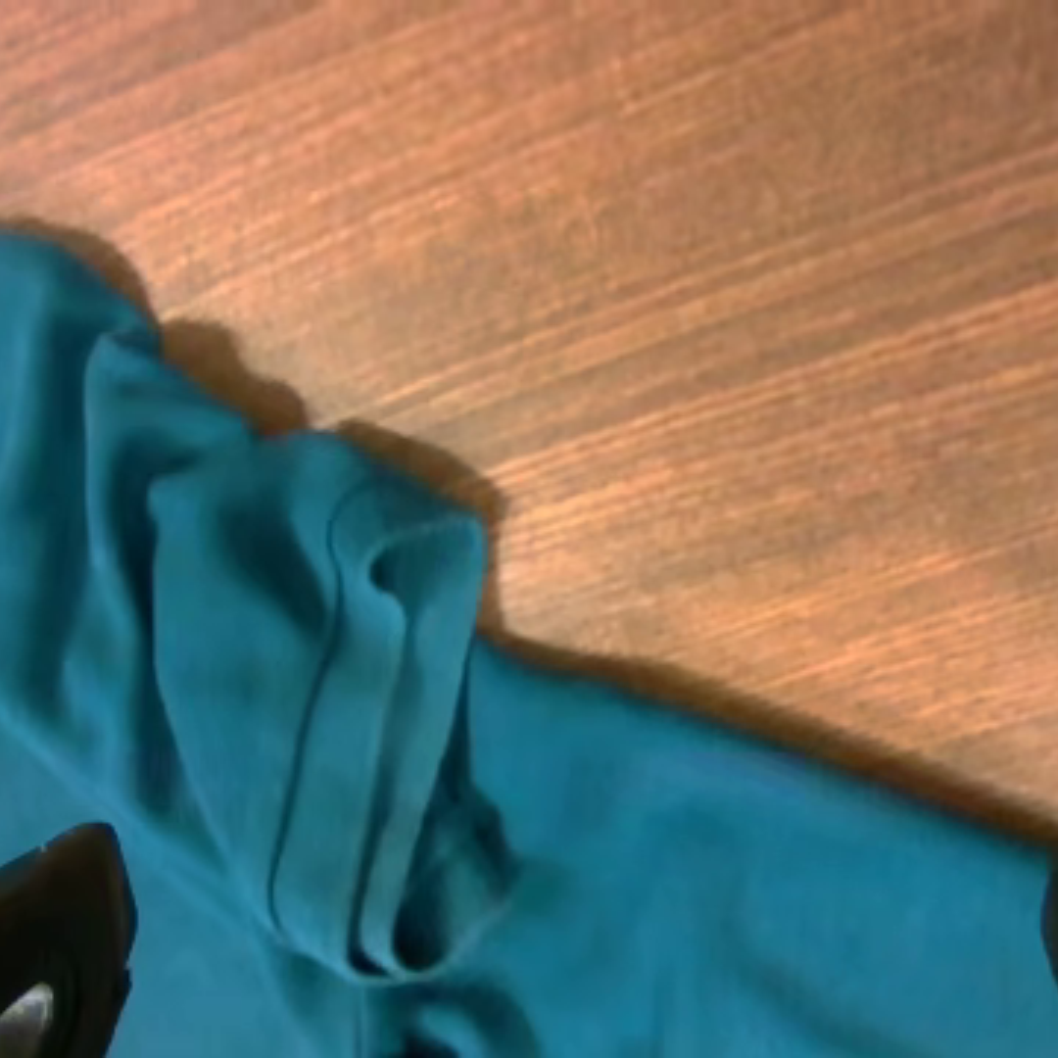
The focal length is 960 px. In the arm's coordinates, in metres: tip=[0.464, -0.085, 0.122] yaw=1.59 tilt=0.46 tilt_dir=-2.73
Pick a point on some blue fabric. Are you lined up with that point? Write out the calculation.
Blue fabric: at (66, 606)
Where the gripper would land: (715, 672)
Gap right in the picture ~ -0.171 m
Gap up in the picture ~ 0.012 m
Picture right, in the arm's axes = (cos(yaw), sin(yaw)) = (cos(1.59), sin(1.59)) = (-0.019, 1.000)
Picture up, in the arm's axes = (-sin(yaw), cos(yaw)) = (-1.000, -0.019)
Move = gap right * picture right + gap up * picture up = -0.171 * (-0.019, 1.000) + 0.012 * (-1.000, -0.019) = (-0.009, -0.171) m
New position = tip + move = (0.464, -0.085) + (-0.009, -0.171) = (0.455, -0.256) m
Length of the move = sqrt((-0.009)**2 + (-0.171)**2) = 0.171 m
Lined up (within 0.02 m)? 0.171 >= 0.02, so no
